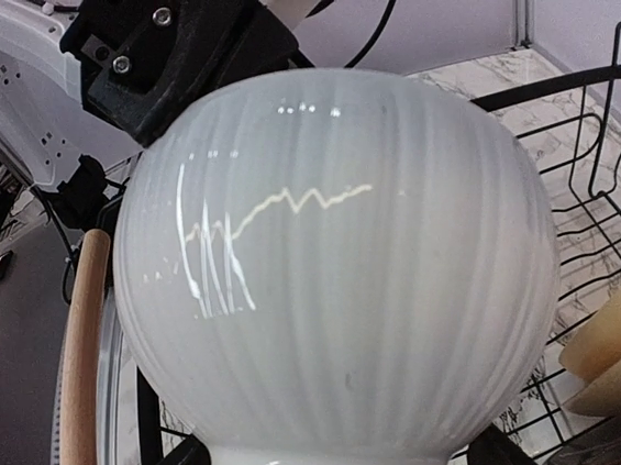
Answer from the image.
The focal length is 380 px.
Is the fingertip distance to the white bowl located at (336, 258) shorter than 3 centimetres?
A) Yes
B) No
B) No
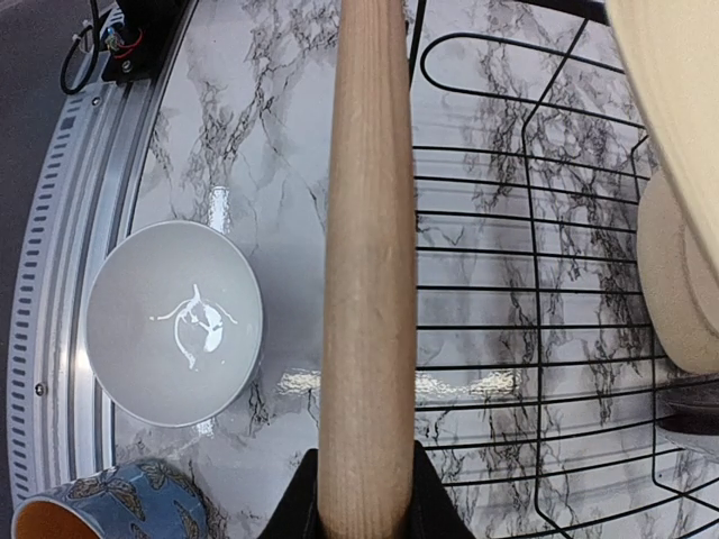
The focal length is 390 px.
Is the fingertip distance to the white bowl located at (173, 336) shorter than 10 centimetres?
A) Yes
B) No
B) No
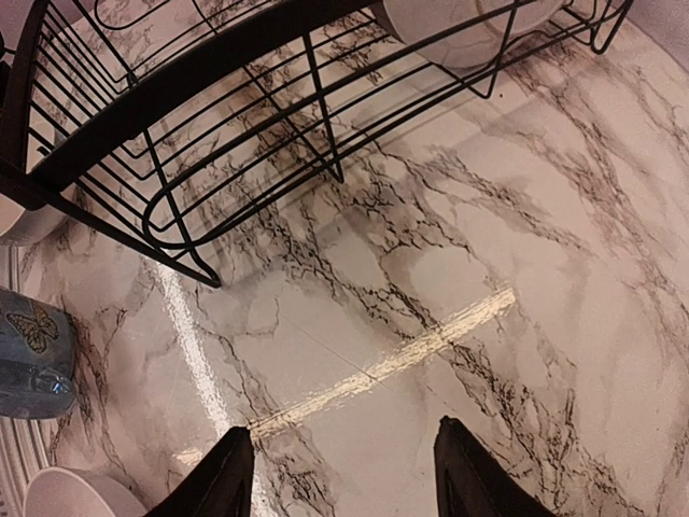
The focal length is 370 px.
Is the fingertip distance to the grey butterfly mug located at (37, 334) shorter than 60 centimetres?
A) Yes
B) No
A) Yes
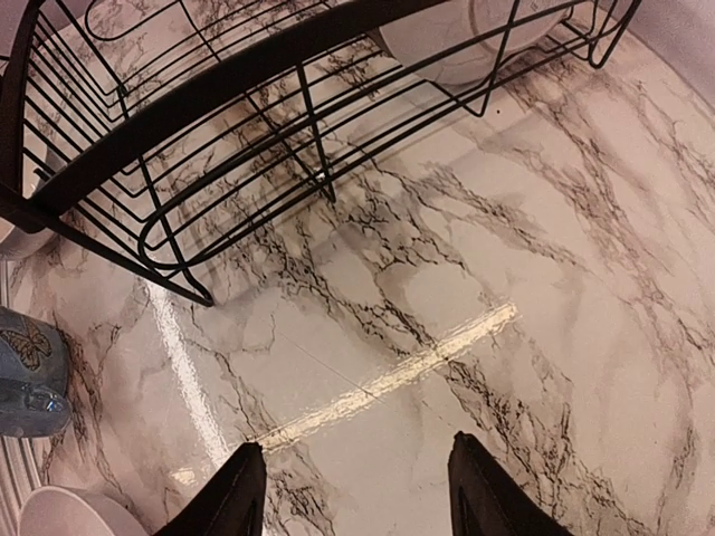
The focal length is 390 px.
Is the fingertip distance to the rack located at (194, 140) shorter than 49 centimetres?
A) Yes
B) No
A) Yes
